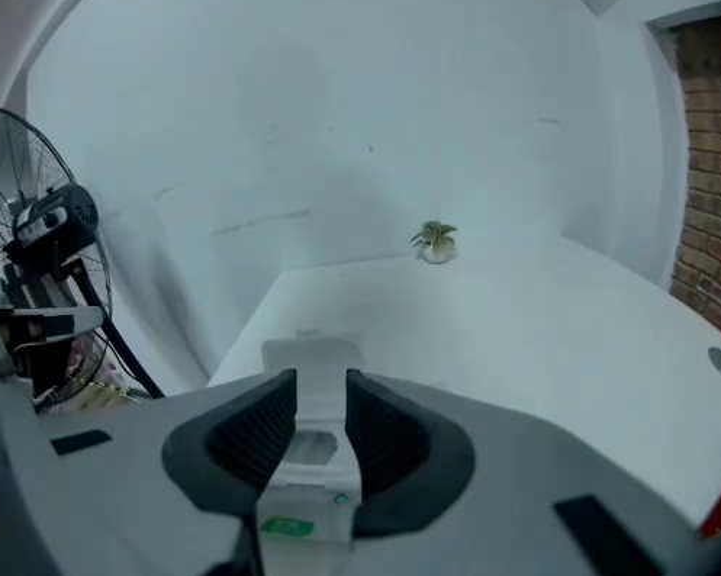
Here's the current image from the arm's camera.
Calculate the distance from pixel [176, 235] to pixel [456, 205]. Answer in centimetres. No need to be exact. 72cm
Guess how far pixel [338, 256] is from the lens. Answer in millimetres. 509mm
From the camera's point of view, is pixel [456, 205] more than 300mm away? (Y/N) Y
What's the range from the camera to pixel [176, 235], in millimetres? 460mm
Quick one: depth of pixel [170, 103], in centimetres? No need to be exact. 29cm
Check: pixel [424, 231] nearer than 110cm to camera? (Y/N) Y
